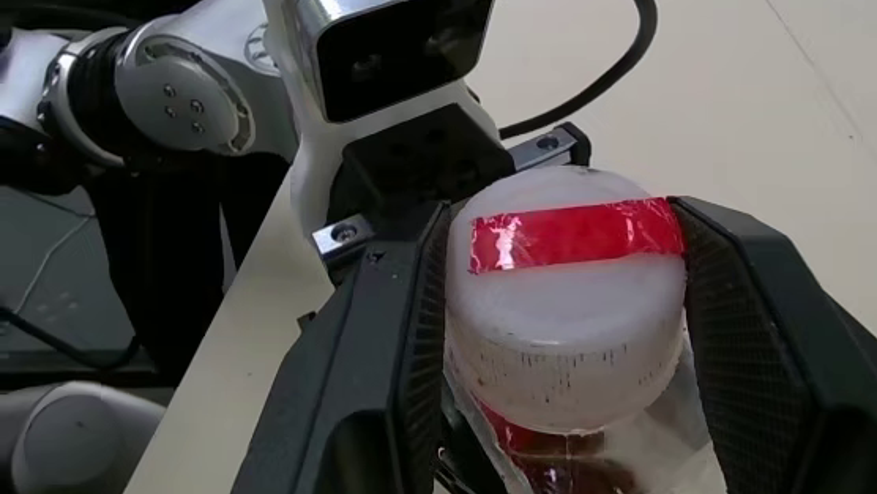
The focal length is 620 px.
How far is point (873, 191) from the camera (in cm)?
38.5
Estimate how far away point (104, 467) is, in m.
0.35
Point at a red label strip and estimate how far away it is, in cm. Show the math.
Position in the image: (639, 226)
Opposite edges: (473, 244), (677, 225)
Size in pixels = sqrt((677 - 473)^2 + (244 - 225)^2) = 205 px
Physical size: about 3.1 cm
Depth = focal length * physical size / size in pixels = 620 * 3.1 / 205 = 9.4 cm
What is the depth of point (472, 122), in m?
0.18
